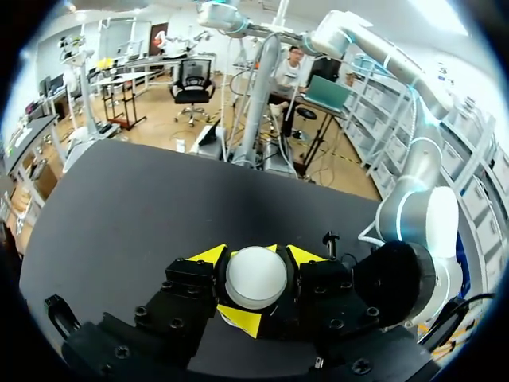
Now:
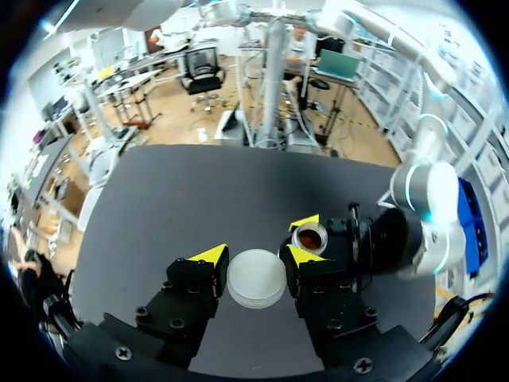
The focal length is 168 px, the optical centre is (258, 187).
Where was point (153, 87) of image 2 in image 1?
[144, 89]
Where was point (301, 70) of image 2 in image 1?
[289, 93]
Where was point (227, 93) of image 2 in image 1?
[213, 109]
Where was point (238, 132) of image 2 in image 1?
[215, 148]
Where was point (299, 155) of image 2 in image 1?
[271, 175]
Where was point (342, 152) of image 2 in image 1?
[320, 183]
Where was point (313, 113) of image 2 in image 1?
[296, 142]
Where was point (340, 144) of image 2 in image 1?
[319, 175]
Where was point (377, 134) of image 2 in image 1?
[358, 168]
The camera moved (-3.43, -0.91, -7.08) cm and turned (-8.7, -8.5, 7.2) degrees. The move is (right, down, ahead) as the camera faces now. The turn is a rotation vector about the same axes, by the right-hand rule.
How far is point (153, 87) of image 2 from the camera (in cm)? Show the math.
In image 1: (144, 89)
Lens distortion: too large to triangulate
Estimated depth ≈ 278.3 cm
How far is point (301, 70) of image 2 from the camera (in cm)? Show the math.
In image 1: (289, 93)
Lens distortion: too large to triangulate
Estimated depth ≈ 114.2 cm
